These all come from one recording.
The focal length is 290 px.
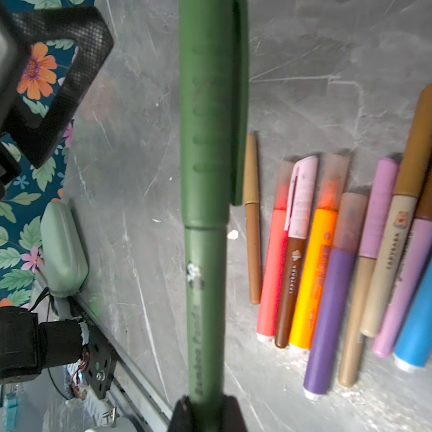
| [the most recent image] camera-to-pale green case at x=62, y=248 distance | 19.2 inches |
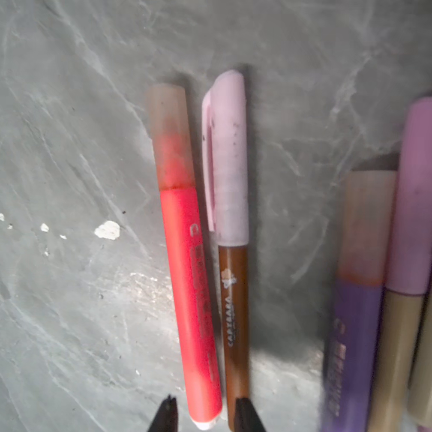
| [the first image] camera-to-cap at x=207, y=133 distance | 2.7 inches |
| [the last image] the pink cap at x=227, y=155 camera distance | 4.1 inches |
